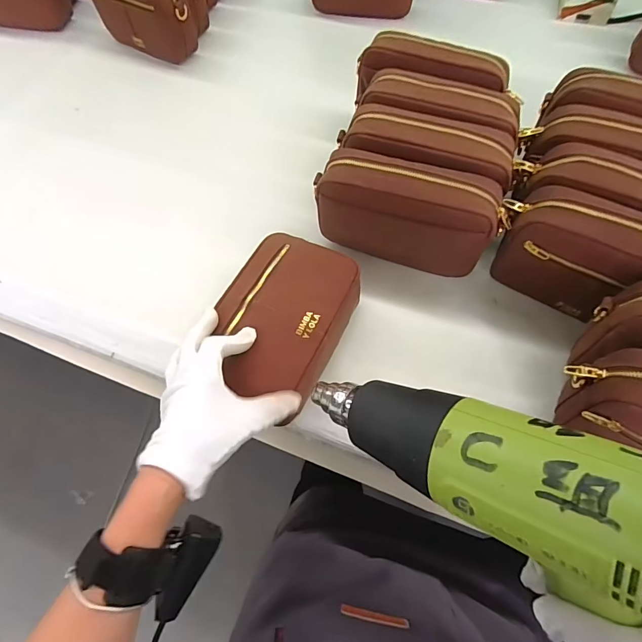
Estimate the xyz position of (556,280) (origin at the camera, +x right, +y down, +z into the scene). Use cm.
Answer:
(24.4, -4.2, 40.8)

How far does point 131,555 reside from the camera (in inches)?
10.83

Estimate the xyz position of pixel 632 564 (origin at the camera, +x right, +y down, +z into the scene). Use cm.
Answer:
(13.0, 10.1, 16.4)

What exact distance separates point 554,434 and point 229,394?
24.0cm

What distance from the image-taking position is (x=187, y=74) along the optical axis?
70.0 centimetres

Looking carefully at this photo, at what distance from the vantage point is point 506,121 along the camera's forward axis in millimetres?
429

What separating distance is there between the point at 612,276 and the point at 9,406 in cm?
201.1

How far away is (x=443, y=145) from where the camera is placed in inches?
16.38

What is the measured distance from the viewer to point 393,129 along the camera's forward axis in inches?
16.83

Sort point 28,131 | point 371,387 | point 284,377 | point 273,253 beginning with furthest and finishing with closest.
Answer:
point 28,131
point 273,253
point 284,377
point 371,387

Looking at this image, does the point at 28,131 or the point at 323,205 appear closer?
the point at 323,205

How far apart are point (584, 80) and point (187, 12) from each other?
1.916 ft

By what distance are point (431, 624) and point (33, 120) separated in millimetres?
861

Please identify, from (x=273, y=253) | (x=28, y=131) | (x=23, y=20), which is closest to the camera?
(x=273, y=253)

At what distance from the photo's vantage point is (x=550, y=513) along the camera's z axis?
0.186 meters

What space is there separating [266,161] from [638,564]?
0.720 m

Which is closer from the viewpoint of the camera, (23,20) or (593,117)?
(593,117)

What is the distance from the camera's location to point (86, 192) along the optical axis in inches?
24.42

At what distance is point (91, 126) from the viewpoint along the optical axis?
64.2 cm

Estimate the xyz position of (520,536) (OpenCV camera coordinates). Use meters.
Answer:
(0.100, 0.109, 0.198)

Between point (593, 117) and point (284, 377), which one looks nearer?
point (284, 377)

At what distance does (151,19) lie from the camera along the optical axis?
24.48 inches

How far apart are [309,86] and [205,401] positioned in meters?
0.632
